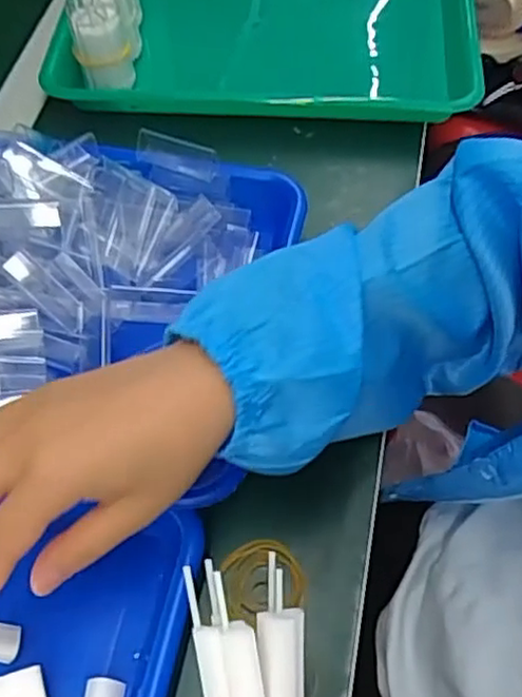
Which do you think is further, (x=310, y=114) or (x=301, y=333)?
(x=310, y=114)

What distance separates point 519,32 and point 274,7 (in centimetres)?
55.3

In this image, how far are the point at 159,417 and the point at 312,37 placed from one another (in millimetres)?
563

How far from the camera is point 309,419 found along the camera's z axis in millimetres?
317

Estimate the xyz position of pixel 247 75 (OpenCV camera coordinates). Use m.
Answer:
(-0.013, -0.280, 0.760)

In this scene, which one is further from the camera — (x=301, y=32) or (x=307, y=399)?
(x=301, y=32)

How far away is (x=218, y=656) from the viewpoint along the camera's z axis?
0.755 ft

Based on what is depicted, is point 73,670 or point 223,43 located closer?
point 73,670

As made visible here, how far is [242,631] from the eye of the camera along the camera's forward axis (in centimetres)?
23.1

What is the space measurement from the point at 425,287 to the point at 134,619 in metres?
0.225

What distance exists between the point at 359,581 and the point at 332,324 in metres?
0.145

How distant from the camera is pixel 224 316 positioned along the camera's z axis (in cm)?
31.9

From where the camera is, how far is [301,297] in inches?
12.72

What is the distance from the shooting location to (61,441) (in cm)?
27.9

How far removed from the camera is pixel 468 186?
13.74 inches

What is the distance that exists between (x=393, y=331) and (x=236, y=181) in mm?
184

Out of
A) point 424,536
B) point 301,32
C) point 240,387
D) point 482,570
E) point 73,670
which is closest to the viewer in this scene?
point 240,387

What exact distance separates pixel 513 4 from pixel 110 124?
761 mm

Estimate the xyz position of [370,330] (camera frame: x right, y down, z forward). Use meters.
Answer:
(0.056, -0.008, 0.352)

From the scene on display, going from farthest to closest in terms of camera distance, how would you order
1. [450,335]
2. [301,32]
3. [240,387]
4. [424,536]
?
[301,32]
[424,536]
[450,335]
[240,387]

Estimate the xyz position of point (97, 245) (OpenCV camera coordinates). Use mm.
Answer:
(-103, -63, 454)

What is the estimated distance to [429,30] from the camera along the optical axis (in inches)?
28.45

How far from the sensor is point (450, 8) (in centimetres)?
70.3
